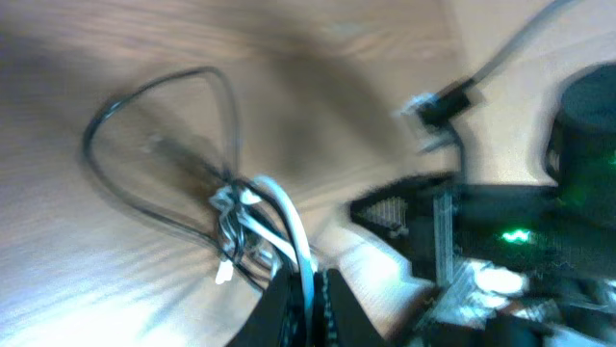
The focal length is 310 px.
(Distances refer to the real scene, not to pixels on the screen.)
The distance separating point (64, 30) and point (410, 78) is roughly 52 centimeters.
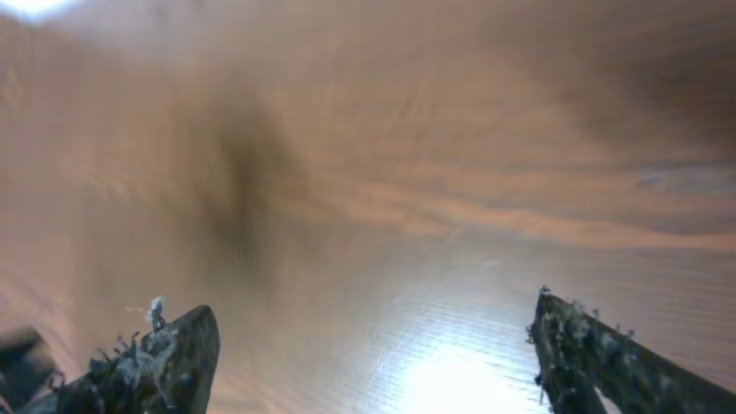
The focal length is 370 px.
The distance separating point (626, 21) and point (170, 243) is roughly 48 centimeters.
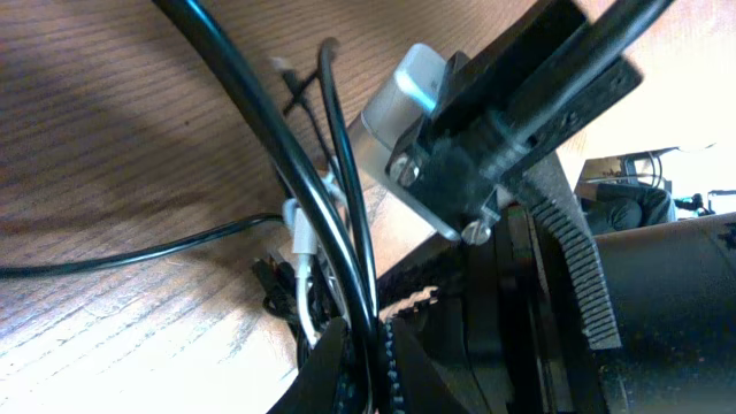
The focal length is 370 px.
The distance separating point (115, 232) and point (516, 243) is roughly 15 centimeters.
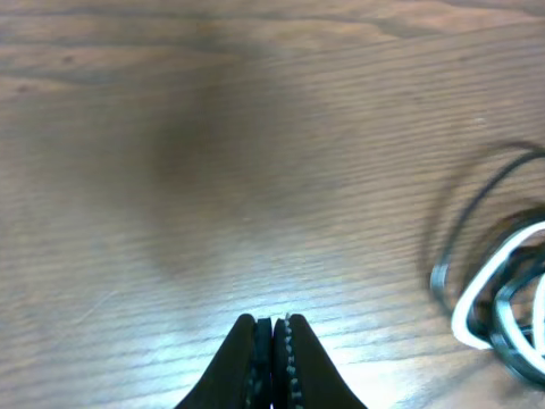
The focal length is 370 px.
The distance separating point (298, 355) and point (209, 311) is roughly 12 centimeters.
